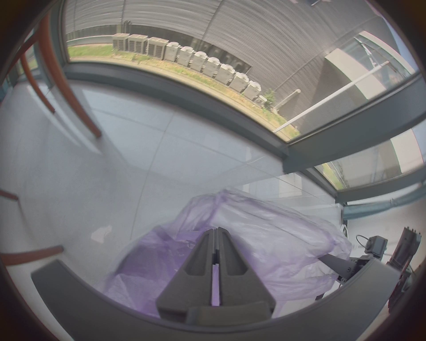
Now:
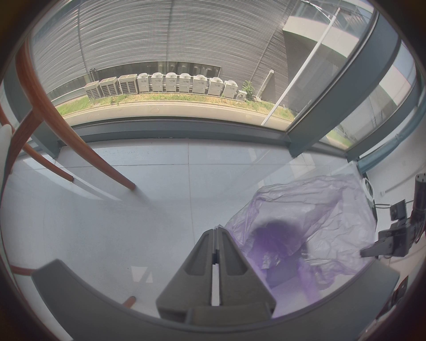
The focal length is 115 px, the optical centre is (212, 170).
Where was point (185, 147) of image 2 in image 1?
[170, 114]
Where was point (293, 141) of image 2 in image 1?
[290, 156]
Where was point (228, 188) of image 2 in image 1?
[197, 174]
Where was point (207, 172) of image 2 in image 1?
[181, 147]
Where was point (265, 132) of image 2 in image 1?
[265, 134]
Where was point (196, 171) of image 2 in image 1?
[169, 142]
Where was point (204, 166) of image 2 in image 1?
[181, 140]
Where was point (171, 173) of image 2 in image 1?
[142, 134]
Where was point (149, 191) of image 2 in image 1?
[112, 144]
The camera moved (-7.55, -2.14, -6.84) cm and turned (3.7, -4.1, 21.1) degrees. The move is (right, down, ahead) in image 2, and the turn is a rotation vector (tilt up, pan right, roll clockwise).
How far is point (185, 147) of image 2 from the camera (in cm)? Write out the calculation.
Same point in image 1: (170, 114)
Lens distortion: too large to triangulate
Estimated depth ≈ 49.4 cm
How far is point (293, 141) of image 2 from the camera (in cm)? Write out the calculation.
Same point in image 1: (290, 156)
Lens distortion: too large to triangulate
Estimated depth ≈ 61.9 cm
